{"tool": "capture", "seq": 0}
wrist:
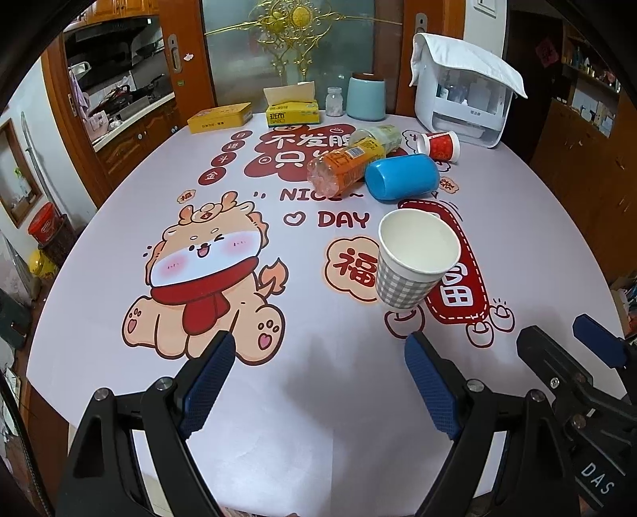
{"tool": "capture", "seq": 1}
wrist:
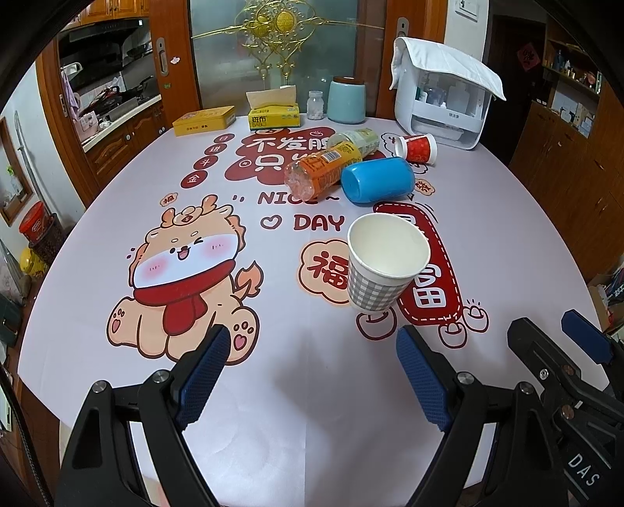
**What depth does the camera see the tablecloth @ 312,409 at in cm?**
18.5 cm

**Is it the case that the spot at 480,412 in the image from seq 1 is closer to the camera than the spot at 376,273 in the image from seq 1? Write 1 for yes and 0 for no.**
1

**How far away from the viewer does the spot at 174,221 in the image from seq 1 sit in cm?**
33.2 cm

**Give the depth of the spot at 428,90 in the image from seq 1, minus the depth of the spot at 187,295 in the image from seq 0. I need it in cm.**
18.4 cm

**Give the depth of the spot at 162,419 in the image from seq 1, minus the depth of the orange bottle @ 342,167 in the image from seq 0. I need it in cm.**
-26.1 cm

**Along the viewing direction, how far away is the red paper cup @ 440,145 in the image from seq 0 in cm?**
40.0 cm

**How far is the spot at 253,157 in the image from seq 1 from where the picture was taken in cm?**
45.0 cm

